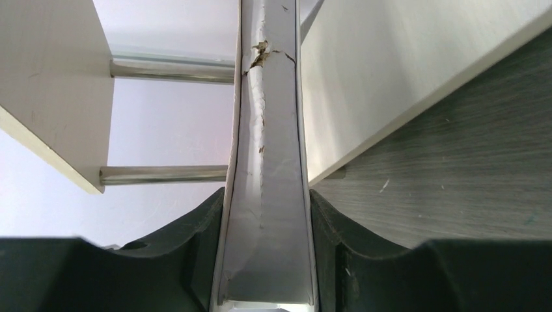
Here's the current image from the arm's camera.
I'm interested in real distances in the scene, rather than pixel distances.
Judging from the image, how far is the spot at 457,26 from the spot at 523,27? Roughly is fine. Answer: 4 cm.
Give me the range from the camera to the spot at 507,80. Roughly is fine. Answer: 21 cm.
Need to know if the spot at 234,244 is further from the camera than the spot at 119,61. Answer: No.
